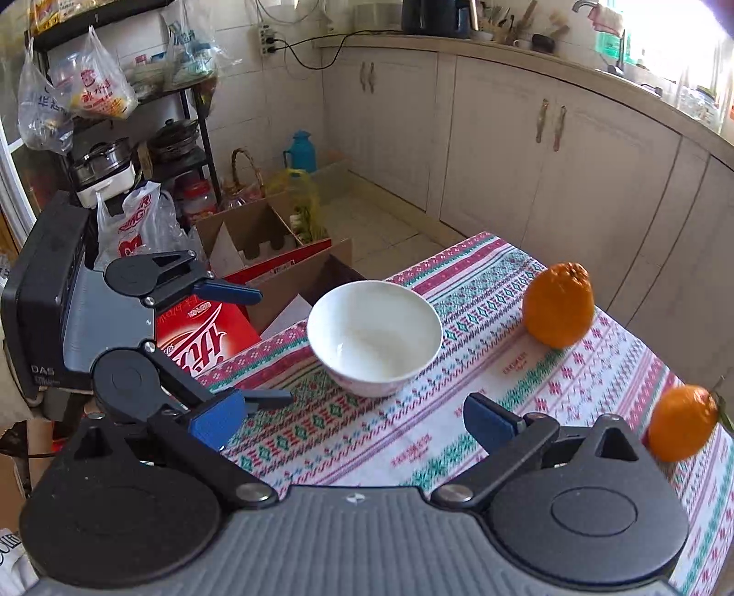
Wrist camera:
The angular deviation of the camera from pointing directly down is 45°.
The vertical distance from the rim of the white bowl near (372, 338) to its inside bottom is 2.1 inches.
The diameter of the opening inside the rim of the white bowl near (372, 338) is 4.0 inches.
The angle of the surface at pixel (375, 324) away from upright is 33°.
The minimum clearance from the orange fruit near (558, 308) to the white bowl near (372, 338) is 4.2 inches.
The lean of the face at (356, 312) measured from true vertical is 36°.
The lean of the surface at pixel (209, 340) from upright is 87°.
